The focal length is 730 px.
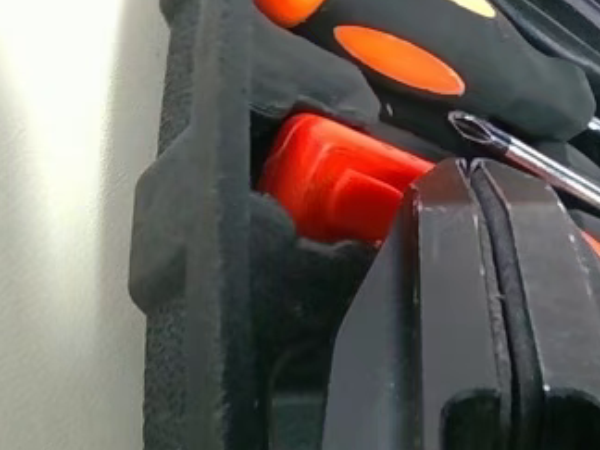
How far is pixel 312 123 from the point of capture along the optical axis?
10.8 cm

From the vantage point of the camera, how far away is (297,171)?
0.105 metres

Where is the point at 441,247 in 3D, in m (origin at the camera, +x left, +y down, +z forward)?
(-0.013, 0.002, 0.069)

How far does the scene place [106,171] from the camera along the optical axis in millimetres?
111

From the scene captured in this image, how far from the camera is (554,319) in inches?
2.45

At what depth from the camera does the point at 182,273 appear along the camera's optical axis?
0.286ft

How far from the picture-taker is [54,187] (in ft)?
0.343

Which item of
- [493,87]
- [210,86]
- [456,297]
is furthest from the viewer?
[493,87]

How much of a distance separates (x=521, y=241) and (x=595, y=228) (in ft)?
0.331

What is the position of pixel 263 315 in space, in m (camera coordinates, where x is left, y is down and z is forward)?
(0.004, 0.010, 0.088)

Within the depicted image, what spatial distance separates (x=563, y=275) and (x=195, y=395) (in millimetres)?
39

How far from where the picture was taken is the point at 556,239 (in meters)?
0.070

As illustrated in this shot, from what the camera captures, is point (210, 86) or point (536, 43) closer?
point (210, 86)

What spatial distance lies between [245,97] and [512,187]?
1.36 inches

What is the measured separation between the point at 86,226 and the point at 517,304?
64 mm

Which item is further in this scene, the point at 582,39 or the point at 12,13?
the point at 582,39

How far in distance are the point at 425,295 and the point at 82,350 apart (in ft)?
0.174

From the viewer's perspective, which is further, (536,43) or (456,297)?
(536,43)

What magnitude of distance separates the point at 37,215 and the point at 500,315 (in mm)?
65

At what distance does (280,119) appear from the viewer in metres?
0.108

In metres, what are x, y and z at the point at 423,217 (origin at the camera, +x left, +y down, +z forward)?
(-0.012, -0.001, 0.073)

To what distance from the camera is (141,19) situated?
0.413ft

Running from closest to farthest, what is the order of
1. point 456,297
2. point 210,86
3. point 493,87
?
point 456,297 → point 210,86 → point 493,87
